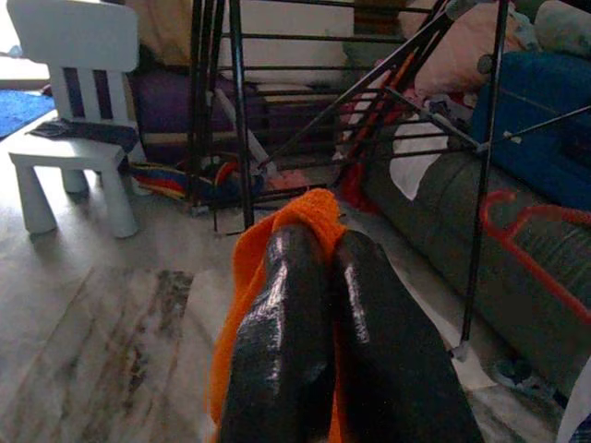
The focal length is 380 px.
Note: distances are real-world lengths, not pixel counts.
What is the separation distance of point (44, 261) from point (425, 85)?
120.7cm

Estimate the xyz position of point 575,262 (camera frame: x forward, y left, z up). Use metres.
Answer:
(0.732, -0.540, -0.081)

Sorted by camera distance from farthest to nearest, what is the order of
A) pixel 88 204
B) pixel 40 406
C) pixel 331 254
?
pixel 88 204 > pixel 40 406 > pixel 331 254

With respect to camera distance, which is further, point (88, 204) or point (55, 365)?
point (88, 204)

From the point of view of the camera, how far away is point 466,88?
1.038 m

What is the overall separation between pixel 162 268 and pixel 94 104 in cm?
54.7

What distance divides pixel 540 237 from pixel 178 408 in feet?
2.788

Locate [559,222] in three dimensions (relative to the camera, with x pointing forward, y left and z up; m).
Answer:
(0.782, -0.542, -0.004)

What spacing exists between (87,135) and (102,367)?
0.653 meters

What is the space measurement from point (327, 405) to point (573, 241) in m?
0.873

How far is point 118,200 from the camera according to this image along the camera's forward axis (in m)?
1.084

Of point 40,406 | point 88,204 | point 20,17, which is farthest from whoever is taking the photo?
point 88,204

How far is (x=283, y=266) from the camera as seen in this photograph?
7.2cm

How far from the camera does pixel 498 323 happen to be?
0.954 meters

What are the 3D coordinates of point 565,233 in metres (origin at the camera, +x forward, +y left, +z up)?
(0.761, -0.541, -0.026)

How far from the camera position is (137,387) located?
81.6 centimetres

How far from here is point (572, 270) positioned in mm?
738

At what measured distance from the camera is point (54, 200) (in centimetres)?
125.7

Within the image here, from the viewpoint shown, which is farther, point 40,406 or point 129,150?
point 129,150

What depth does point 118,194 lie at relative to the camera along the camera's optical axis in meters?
1.077

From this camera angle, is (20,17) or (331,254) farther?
(20,17)

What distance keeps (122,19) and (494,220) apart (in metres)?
1.109

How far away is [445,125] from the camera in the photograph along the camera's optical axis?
33.57 inches
